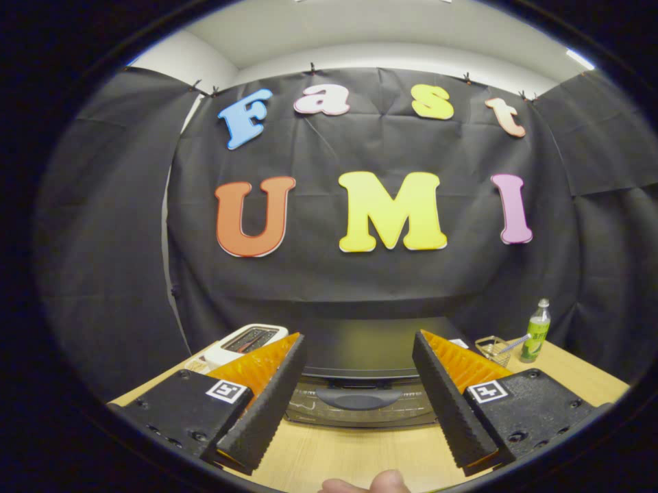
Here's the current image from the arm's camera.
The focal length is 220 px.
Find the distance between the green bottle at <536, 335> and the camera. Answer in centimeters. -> 31.1
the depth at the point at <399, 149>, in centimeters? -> 71.6
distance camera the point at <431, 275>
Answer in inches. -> 24.5
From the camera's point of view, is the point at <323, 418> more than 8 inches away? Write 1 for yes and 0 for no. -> 1
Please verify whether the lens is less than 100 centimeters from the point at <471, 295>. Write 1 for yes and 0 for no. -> 1
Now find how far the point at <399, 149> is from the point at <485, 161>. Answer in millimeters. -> 350
